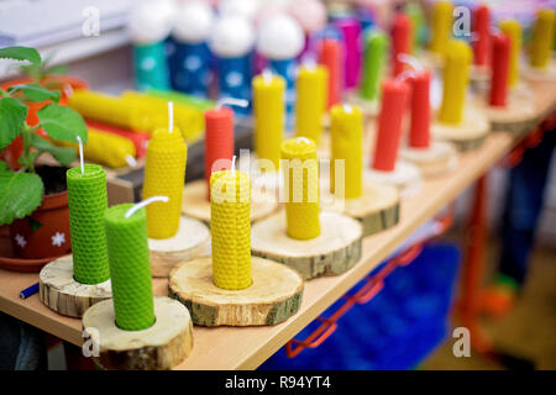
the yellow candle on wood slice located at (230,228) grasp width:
33 mm
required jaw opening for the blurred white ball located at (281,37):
55 mm
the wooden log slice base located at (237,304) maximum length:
111 mm
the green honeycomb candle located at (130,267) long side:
98 mm
